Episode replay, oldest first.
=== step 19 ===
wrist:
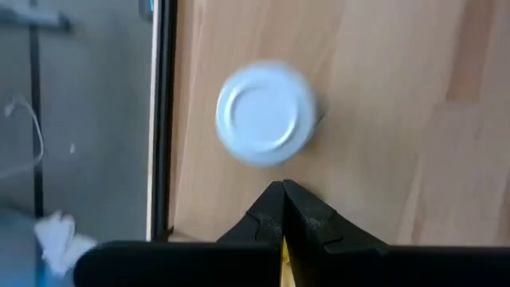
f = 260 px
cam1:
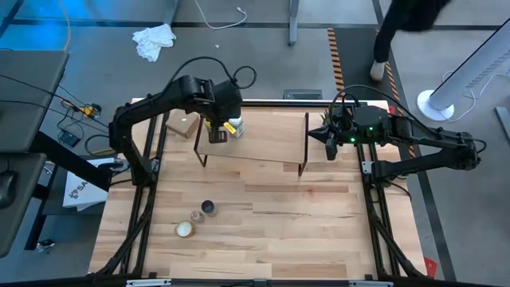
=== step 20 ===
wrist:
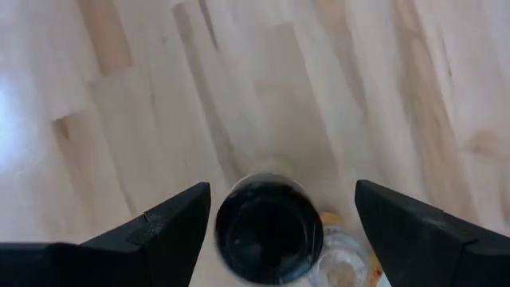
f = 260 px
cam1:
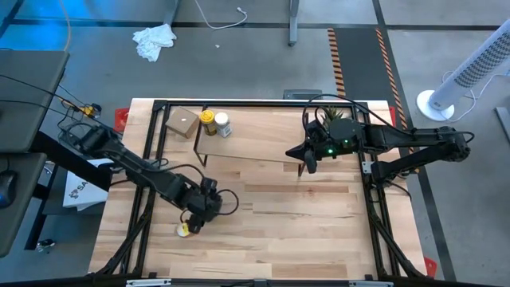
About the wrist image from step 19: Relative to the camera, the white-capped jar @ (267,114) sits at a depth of 109 millimeters.
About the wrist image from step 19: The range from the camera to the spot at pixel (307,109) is 106 millimeters.
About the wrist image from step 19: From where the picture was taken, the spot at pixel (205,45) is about 225 millimeters away.
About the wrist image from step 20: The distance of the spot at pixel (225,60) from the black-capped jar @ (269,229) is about 147 millimeters.
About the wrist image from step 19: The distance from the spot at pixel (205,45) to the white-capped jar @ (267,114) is 146 millimeters.
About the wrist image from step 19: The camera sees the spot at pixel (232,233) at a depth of 64 millimeters.
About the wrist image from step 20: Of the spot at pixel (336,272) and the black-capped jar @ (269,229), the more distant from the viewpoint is the spot at pixel (336,272).
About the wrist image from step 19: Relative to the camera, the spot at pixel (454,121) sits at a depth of 306 millimeters.
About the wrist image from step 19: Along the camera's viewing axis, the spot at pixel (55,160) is 1534 millimeters out.
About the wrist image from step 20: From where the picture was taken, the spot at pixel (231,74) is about 203 millimeters away.
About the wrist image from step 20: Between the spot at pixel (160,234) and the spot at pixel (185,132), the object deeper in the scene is the spot at pixel (185,132).
